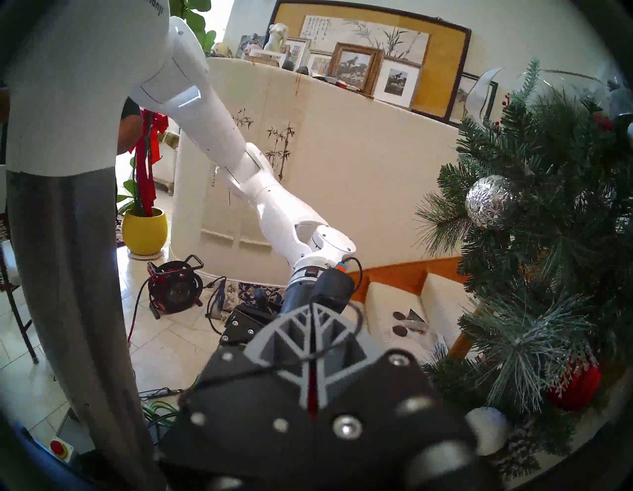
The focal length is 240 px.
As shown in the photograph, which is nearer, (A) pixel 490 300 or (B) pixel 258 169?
(A) pixel 490 300

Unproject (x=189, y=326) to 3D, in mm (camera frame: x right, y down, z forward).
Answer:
(-738, 504, 1384)

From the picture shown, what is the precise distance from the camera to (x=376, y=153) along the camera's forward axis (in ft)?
4.869

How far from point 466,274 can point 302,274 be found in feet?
0.882

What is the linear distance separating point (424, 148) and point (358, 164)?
0.442 m

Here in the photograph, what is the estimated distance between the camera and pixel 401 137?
1457mm

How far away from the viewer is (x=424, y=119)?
1.423 m

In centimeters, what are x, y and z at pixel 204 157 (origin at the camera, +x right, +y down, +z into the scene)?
(-67.6, -54.1, 145.6)

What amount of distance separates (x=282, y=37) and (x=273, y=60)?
0.276 meters

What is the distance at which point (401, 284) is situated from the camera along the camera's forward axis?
1751 mm

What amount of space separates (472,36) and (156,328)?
2.711 meters

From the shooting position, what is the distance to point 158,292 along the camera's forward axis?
1.336m

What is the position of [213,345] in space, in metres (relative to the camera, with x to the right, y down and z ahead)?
(-0.561, 0.580, 1.313)

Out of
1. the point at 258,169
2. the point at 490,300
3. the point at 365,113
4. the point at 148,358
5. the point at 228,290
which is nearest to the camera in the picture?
the point at 490,300

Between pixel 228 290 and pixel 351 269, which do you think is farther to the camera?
pixel 351 269

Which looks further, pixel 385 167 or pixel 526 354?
pixel 385 167

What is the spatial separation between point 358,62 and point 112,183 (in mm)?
1771

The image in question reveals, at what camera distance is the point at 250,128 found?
138.4cm

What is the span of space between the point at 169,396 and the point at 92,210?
1118 mm

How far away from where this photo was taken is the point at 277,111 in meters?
1.362

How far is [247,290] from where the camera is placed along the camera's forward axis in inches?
64.85

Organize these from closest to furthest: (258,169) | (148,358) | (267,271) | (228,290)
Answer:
(258,169)
(148,358)
(228,290)
(267,271)

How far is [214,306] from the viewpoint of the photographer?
4.980 ft
